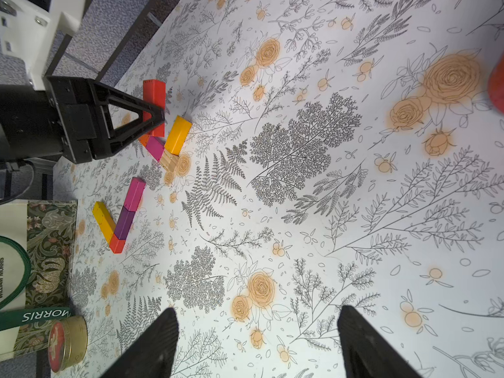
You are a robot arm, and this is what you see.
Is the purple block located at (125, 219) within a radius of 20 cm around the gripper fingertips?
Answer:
No
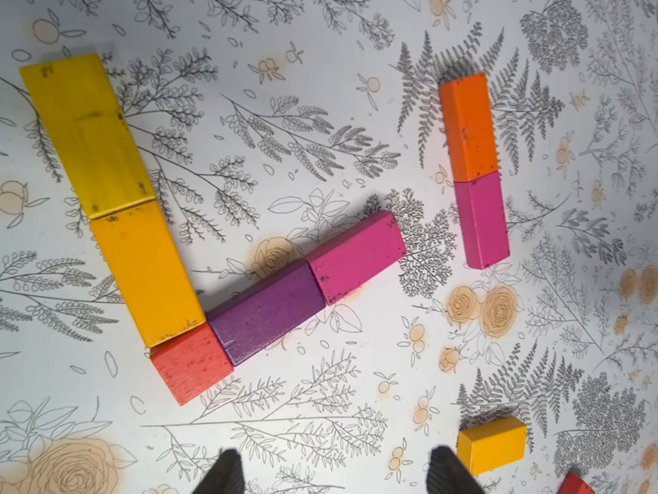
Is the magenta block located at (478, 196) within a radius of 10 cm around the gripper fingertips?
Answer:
No
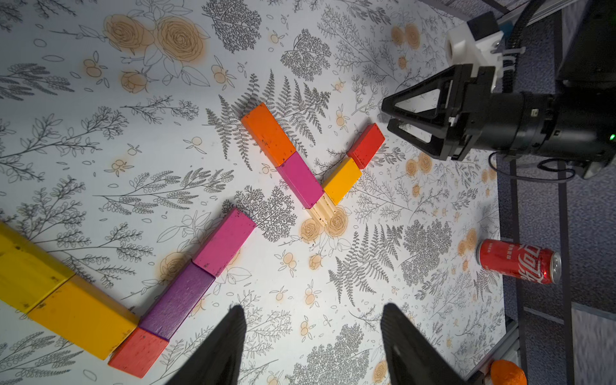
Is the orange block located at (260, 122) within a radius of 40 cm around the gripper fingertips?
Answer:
Yes
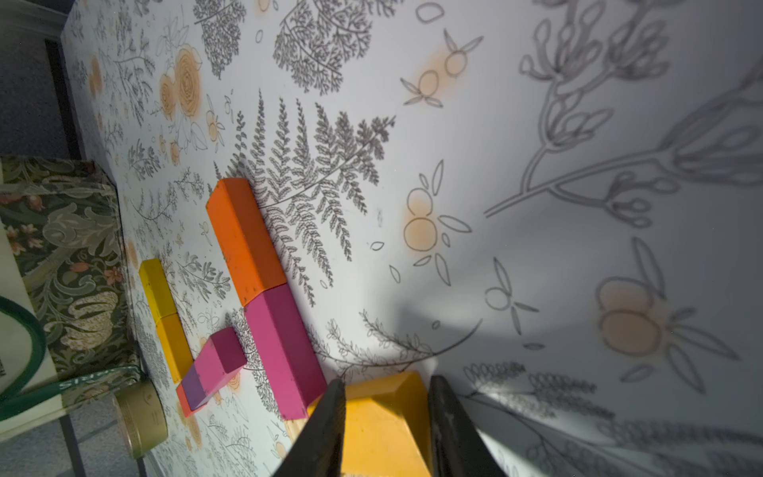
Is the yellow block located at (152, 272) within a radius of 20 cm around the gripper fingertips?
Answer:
No
